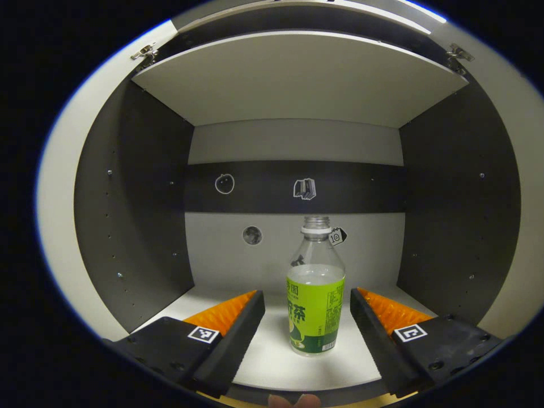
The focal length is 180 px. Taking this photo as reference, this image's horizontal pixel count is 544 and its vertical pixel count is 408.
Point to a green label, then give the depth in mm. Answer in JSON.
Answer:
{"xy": [315, 289], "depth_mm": 145}

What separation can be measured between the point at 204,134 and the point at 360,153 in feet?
1.17

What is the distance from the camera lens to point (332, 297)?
146 mm

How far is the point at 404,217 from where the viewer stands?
1.059ft

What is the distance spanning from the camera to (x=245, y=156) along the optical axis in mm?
364

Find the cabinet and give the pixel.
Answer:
[284, 362]

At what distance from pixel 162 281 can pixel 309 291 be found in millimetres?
290

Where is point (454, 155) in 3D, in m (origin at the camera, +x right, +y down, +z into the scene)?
(0.271, -0.089, 0.160)

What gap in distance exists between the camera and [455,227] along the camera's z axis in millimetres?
164

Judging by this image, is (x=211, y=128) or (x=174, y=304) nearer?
(x=174, y=304)

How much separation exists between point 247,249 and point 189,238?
0.14 metres

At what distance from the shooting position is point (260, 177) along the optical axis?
36.0cm

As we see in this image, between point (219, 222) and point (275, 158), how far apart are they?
18.8 cm

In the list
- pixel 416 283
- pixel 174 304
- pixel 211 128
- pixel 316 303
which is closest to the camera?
pixel 316 303

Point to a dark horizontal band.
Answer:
(262, 187)

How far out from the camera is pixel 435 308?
163 millimetres

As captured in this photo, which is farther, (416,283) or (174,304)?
(174,304)

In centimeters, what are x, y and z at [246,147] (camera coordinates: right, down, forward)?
(-5.7, -13.5, 36.4)

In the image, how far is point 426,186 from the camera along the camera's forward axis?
9.67 inches

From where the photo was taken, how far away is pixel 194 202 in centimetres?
37.6
